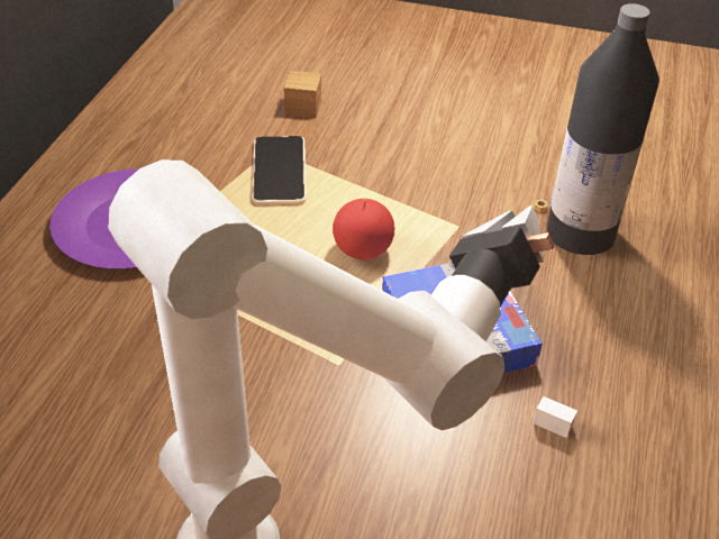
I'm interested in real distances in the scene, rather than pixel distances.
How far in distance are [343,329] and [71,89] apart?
1.062 m

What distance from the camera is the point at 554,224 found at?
119.5cm

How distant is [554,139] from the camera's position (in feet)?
4.510

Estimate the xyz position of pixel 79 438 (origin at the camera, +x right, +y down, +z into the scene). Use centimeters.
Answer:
(-28.9, 17.4, 96.5)

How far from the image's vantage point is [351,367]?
1046 millimetres

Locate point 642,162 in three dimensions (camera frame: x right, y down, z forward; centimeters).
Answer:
(39.7, -15.1, 134.0)

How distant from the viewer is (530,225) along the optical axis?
2.621 ft

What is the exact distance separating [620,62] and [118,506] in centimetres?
69.6

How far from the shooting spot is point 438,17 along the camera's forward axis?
163.4 centimetres

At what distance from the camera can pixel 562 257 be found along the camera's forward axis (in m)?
1.189

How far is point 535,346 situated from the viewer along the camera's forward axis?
103.0 centimetres

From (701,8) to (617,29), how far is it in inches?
23.72

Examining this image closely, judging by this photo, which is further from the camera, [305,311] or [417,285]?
[417,285]

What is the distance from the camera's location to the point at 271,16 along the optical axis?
1625 mm

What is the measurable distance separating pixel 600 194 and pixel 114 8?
930 millimetres

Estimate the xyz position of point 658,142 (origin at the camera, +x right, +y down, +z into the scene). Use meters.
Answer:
(0.432, -0.184, 1.377)

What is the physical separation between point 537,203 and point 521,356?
293mm

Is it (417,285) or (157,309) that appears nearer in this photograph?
(157,309)

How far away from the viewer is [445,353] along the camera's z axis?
0.664 m

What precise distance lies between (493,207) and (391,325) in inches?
25.13
